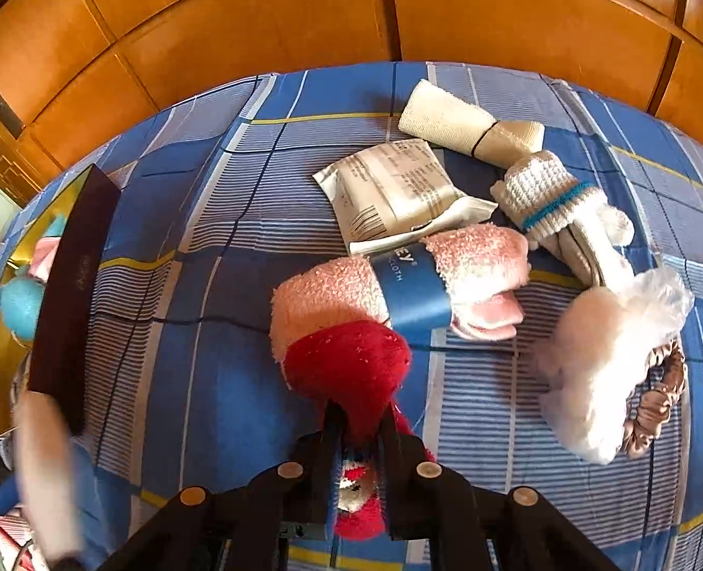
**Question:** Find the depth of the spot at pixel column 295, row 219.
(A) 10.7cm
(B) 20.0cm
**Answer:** (B) 20.0cm

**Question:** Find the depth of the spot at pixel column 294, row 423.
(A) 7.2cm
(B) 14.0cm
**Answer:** (B) 14.0cm

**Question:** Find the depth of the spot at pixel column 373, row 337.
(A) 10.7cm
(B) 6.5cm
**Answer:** (A) 10.7cm

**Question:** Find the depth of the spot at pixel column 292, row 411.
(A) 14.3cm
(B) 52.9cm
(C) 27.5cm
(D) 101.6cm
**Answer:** (A) 14.3cm

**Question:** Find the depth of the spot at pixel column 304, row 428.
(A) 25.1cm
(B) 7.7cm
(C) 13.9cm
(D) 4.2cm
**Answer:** (C) 13.9cm

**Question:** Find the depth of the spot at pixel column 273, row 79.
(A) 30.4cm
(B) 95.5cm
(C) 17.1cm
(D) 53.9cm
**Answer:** (A) 30.4cm

